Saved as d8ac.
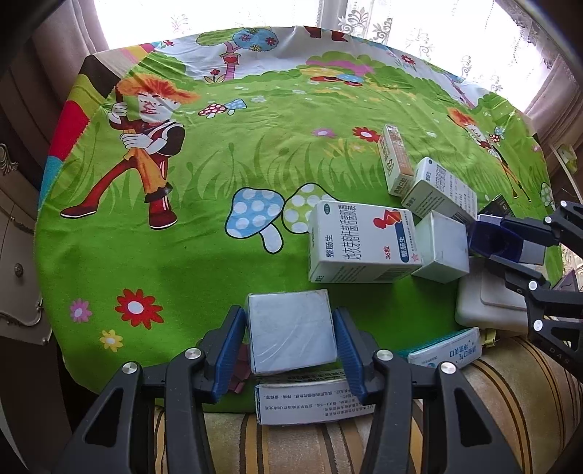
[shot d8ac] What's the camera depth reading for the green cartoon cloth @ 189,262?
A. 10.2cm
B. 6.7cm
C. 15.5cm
C
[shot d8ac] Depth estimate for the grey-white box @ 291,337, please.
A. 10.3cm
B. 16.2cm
A
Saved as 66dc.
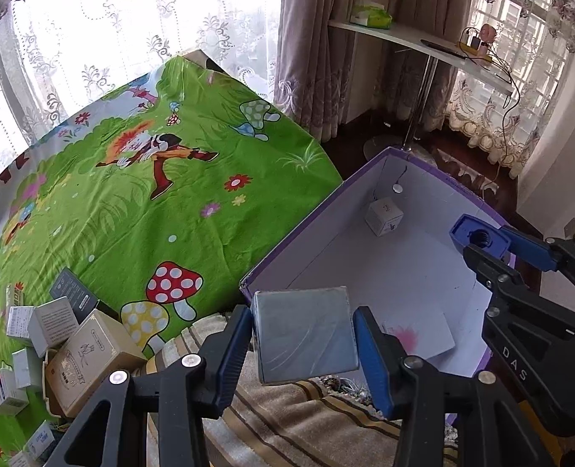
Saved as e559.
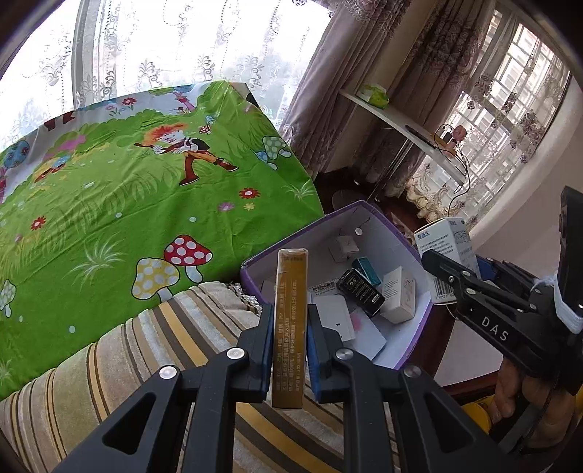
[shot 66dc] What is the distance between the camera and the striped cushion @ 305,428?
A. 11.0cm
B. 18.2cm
A
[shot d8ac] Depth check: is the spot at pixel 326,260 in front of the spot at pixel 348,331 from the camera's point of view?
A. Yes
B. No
B
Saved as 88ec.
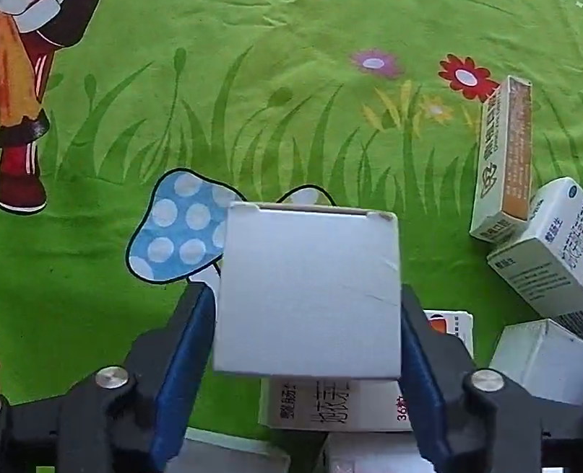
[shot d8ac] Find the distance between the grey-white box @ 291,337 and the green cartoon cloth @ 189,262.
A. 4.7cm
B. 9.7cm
B
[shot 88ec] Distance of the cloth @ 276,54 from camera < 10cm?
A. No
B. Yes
A
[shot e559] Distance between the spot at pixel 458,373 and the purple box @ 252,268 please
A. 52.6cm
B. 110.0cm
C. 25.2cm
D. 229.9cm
B
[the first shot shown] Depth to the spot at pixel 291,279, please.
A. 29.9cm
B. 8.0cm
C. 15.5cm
C
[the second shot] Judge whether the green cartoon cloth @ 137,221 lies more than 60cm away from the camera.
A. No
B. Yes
A
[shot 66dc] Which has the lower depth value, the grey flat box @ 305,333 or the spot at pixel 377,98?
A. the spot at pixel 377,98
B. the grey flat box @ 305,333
B
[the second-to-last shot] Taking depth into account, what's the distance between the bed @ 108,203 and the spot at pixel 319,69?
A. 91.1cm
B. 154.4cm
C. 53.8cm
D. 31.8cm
A
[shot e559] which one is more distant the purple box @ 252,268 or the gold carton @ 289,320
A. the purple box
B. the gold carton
A
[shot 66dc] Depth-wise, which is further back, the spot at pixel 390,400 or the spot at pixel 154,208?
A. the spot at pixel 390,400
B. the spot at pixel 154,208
B
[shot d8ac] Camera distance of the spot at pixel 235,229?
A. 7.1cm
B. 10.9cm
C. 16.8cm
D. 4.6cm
C
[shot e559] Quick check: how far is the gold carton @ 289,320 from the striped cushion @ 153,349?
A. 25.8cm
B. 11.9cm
B
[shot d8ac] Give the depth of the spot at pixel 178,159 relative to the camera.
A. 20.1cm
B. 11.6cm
A
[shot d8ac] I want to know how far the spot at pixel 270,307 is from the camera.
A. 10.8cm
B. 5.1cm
A
